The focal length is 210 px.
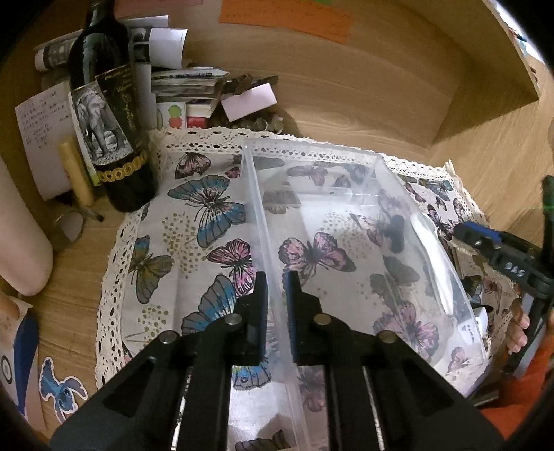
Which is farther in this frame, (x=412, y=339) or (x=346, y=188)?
(x=346, y=188)

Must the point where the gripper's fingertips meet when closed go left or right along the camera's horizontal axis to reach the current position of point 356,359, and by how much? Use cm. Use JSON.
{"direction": "right", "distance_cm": 2.6}

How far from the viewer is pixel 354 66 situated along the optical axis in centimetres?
28.2

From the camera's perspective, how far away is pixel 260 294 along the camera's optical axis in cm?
9.6

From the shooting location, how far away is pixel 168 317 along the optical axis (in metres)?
0.14

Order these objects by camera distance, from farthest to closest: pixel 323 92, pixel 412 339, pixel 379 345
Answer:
pixel 323 92 → pixel 412 339 → pixel 379 345

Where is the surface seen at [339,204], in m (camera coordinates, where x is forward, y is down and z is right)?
(0.266, -0.025, 0.081)

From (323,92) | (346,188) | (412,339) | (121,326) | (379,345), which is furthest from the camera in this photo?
(323,92)

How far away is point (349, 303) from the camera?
18.0 centimetres

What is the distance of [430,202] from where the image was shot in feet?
1.09

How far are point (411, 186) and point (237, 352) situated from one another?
0.41m

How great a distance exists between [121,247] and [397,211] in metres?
0.29

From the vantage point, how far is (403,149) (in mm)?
432

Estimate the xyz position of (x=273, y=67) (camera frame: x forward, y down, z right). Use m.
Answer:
(0.276, -0.253, -0.005)

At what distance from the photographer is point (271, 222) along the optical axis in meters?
0.23

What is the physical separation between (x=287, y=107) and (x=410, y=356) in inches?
14.98

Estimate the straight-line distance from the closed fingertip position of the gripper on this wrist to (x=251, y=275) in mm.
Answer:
58

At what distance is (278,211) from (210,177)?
9.3 cm

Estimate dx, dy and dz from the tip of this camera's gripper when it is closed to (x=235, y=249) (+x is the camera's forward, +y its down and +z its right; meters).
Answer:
(0.066, -0.011, -0.038)

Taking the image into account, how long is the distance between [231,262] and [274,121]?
220 millimetres

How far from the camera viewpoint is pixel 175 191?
226 millimetres

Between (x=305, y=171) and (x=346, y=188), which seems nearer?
(x=305, y=171)

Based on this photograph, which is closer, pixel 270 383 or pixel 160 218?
pixel 270 383

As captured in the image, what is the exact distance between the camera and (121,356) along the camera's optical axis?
11.0cm

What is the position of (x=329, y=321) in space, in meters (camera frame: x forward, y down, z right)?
(0.075, 0.038, 0.020)

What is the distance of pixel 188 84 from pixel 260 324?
23.6cm

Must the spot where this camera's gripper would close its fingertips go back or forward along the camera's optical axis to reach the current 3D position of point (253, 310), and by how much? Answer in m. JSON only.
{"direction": "back", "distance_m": 0.045}
